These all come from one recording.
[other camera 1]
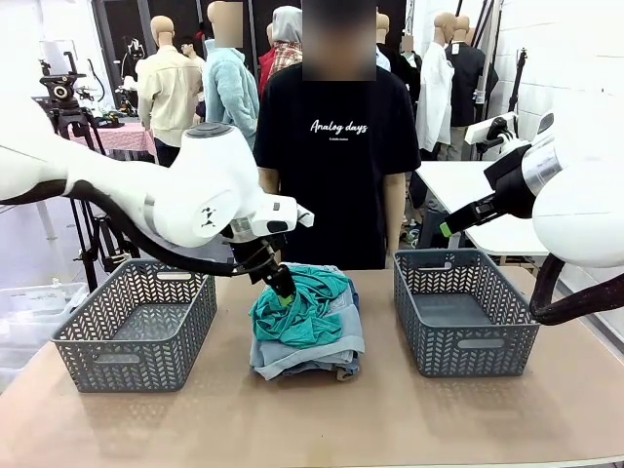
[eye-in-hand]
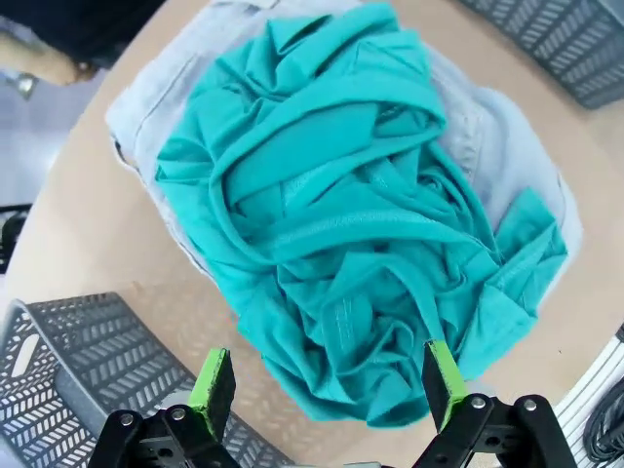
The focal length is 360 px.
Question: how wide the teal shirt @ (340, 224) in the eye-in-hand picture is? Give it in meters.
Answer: 0.142 m, roughly.

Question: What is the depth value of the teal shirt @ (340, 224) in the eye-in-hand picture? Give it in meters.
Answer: Maybe 0.156 m.

